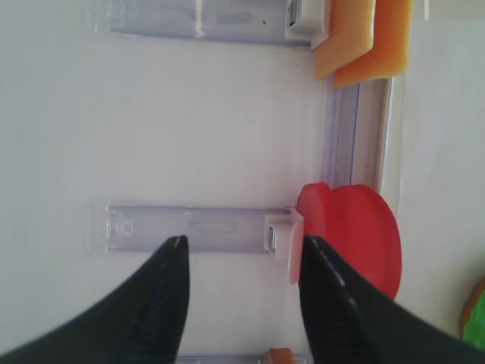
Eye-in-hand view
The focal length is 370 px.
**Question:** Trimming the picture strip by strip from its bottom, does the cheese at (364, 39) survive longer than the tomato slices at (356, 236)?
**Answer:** Yes.

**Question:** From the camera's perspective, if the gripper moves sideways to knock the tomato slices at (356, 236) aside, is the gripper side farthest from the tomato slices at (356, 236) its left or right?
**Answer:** Left.

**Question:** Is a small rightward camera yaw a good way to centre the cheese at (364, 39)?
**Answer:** Yes.

